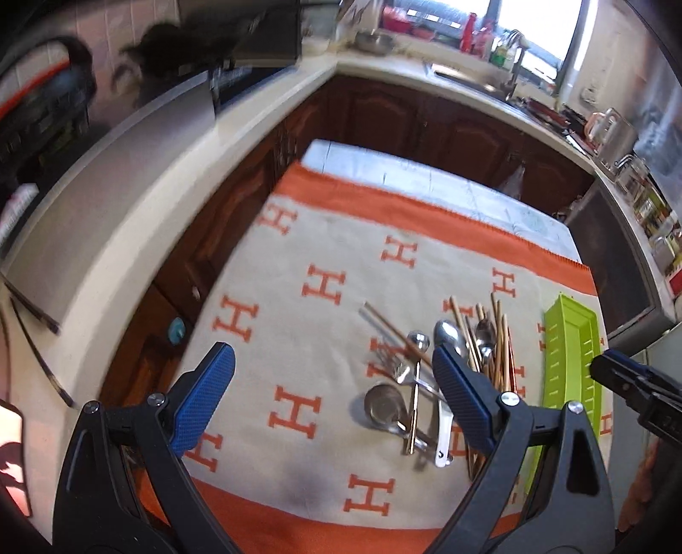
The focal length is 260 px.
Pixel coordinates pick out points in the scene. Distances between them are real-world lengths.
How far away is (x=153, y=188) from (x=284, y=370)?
0.247 meters

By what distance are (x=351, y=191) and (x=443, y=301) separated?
21.0 centimetres

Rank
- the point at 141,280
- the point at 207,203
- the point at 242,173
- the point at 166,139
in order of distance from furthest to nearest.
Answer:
the point at 242,173
the point at 207,203
the point at 166,139
the point at 141,280

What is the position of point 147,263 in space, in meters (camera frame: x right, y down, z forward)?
(-0.180, -0.004, 0.207)

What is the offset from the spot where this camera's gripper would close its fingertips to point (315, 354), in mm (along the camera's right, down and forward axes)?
(-19, 50, 119)

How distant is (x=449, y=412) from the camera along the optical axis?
0.704 feet

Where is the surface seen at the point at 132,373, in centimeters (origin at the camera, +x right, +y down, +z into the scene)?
(-23.4, 12.2, 21.9)

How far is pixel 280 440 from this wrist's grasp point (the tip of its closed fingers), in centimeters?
14.7

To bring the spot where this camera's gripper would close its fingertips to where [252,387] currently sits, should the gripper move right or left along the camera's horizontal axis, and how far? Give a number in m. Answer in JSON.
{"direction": "left", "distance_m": 0.077}

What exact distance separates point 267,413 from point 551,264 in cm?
50.5

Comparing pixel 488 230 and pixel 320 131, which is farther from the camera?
pixel 320 131

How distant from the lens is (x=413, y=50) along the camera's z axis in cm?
86.3

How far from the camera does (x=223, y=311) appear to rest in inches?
10.28

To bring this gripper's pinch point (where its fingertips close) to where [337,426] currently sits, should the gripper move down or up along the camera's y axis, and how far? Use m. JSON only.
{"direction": "down", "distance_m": 0.112}

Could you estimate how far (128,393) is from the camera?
209mm

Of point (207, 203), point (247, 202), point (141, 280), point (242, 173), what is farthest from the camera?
point (247, 202)

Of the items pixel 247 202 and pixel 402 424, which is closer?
pixel 402 424

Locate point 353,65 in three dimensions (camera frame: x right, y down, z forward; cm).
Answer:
(5.7, -61.3, 62.2)

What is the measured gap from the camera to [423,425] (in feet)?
0.704

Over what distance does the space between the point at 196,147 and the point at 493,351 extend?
45.0cm

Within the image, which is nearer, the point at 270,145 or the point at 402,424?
the point at 402,424

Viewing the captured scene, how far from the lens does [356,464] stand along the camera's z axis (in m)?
0.191

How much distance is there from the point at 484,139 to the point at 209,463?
102.4 centimetres

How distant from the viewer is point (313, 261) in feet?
1.017

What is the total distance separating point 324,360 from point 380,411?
0.246ft

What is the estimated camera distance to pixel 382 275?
0.310 m

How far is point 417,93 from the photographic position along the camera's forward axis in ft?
2.140
